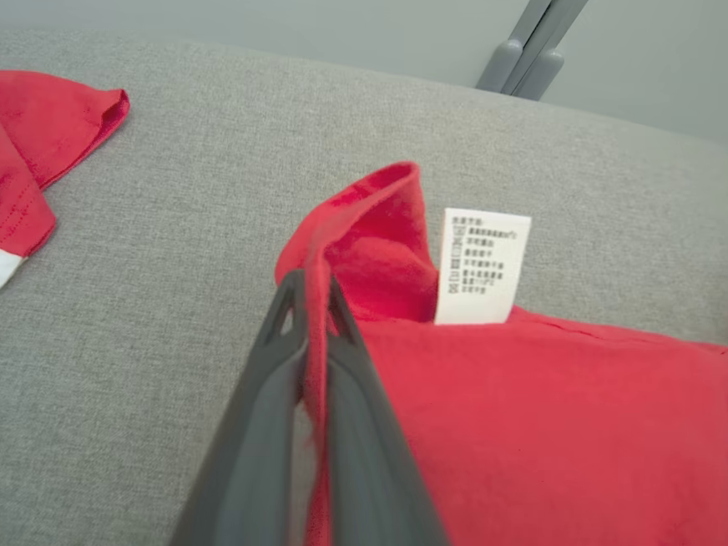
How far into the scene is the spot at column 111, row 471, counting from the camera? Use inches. 5.3 in
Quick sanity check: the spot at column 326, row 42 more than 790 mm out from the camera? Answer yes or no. no
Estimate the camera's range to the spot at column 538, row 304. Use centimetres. 22.1 cm
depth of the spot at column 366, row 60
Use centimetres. 65.5 cm
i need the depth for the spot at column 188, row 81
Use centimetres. 24.8 cm
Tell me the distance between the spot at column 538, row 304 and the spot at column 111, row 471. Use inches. 8.1 in
